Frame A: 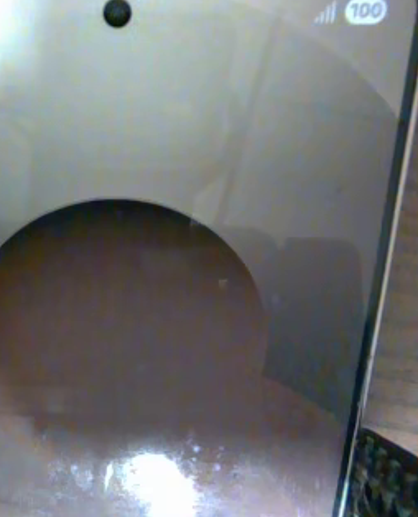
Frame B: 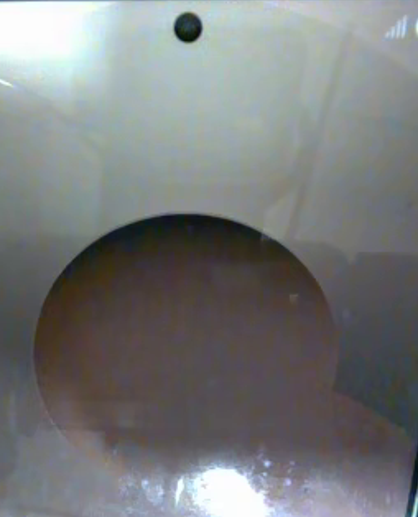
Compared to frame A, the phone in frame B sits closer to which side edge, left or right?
right

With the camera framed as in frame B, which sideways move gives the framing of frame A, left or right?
right

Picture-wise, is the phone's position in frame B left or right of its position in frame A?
right

